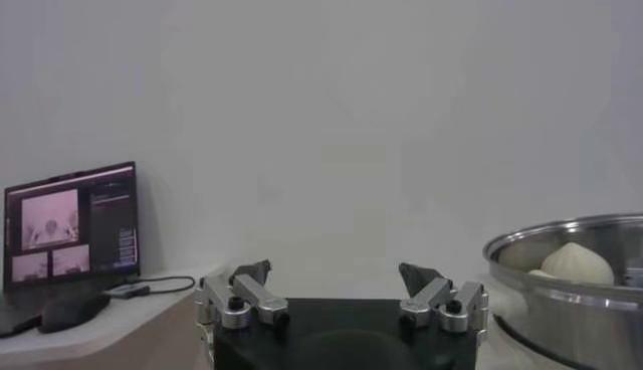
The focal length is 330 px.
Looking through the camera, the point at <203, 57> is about 74cm away.
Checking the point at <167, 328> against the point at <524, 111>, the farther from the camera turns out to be the point at <524, 111>.
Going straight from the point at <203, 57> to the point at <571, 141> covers 76cm.
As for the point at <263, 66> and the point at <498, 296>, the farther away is the point at <263, 66>.
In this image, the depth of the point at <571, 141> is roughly 59cm.
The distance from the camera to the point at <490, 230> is 63cm.
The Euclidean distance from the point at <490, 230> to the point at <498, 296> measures 34cm.
